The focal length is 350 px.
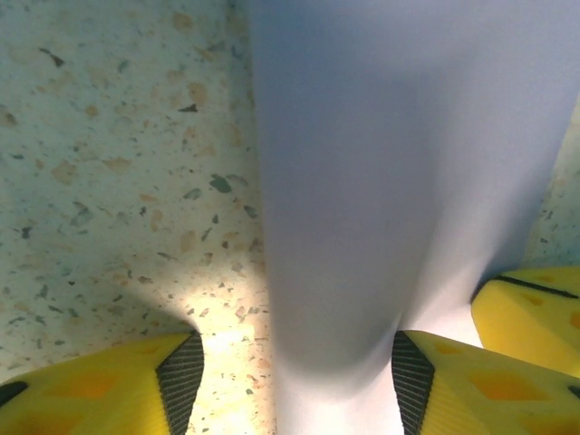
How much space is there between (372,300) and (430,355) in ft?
0.093

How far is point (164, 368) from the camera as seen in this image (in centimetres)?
7.4

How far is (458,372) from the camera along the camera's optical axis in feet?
0.218

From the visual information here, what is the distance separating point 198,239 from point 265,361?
4.7 centimetres

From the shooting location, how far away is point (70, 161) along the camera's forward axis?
0.204ft

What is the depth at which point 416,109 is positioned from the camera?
0.258 ft

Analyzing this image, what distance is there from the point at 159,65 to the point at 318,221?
46mm

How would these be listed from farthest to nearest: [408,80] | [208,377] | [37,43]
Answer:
[208,377] → [408,80] → [37,43]

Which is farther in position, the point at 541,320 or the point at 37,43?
the point at 541,320

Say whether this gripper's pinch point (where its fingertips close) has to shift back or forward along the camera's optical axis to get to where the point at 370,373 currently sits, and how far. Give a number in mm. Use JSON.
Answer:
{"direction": "forward", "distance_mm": 23}

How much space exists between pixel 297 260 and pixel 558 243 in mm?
96

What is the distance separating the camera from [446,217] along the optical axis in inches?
3.79

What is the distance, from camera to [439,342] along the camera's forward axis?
80mm

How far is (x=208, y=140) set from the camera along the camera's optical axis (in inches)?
2.68

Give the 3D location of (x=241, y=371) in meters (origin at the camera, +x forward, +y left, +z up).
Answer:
(0.101, 0.014, -0.044)

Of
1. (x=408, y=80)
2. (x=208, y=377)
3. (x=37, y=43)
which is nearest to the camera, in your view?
(x=37, y=43)

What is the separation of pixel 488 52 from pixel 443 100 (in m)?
0.014

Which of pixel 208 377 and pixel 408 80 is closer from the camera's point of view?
pixel 408 80

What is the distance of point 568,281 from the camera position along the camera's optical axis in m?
0.107

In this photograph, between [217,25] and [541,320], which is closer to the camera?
[217,25]

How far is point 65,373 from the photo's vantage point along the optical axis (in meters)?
0.067

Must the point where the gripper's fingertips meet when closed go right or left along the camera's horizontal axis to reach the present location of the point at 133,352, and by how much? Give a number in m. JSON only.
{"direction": "left", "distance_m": 0.035}

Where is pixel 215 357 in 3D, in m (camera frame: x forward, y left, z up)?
(0.095, 0.020, -0.038)

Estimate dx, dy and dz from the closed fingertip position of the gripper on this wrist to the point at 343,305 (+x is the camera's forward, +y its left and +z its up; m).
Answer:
(0.005, -0.014, 0.010)

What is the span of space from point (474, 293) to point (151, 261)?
0.101m

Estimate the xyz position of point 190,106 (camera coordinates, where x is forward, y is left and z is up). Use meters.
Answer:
(0.064, 0.018, 0.020)

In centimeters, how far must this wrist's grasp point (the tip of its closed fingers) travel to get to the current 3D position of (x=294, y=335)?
0.6
